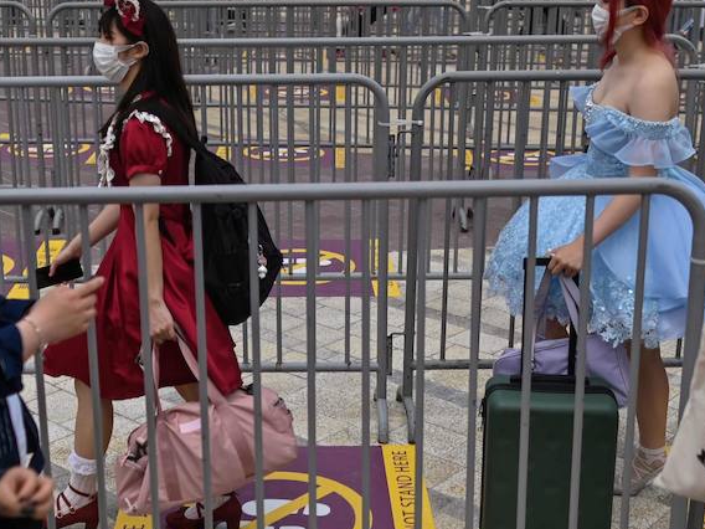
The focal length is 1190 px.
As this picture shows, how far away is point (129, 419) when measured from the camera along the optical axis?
556 centimetres

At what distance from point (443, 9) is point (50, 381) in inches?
281

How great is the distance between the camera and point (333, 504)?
4.76 metres

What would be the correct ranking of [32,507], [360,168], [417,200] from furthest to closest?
[360,168]
[417,200]
[32,507]

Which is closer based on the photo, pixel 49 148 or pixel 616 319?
pixel 616 319

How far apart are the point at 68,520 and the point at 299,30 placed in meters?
8.58

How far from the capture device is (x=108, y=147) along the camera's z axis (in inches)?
152

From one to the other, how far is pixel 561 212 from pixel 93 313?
2117mm

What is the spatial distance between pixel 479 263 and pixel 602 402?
63 centimetres

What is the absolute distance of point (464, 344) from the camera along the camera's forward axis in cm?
640

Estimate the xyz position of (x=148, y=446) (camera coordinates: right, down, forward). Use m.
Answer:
(-0.64, 0.56, 3.68)

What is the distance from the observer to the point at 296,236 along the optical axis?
790 centimetres

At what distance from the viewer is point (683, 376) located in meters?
3.78

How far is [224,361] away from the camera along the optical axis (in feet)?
12.9

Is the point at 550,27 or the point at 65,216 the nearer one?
the point at 65,216

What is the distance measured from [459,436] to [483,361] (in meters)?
0.71

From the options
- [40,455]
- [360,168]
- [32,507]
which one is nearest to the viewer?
[32,507]

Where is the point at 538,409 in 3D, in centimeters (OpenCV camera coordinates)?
(61, 47, 396)

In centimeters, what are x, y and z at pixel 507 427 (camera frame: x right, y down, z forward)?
(52, 55, 406)

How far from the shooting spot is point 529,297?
3615 mm

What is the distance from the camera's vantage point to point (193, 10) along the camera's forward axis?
1152 cm

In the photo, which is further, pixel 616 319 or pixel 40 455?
pixel 616 319

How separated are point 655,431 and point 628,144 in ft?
3.83
